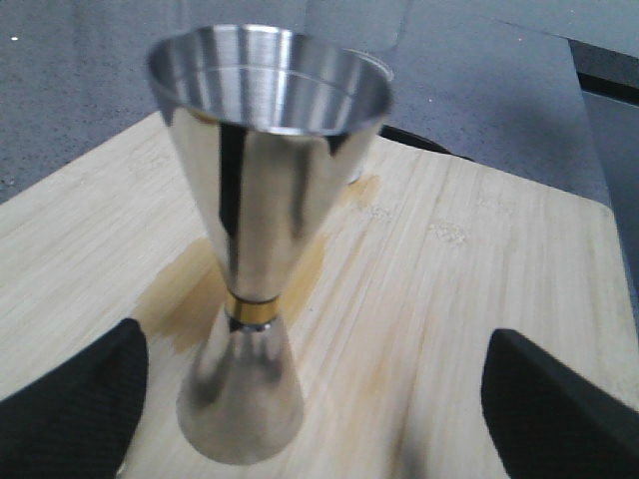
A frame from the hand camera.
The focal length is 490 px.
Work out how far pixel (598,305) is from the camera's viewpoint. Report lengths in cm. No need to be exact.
23 cm

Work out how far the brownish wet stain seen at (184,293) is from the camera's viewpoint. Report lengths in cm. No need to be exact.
20 cm

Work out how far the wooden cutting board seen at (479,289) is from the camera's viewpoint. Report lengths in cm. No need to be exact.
23 cm

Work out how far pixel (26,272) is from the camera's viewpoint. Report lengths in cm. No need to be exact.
19 cm

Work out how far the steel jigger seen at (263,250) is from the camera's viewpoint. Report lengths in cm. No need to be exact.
10 cm

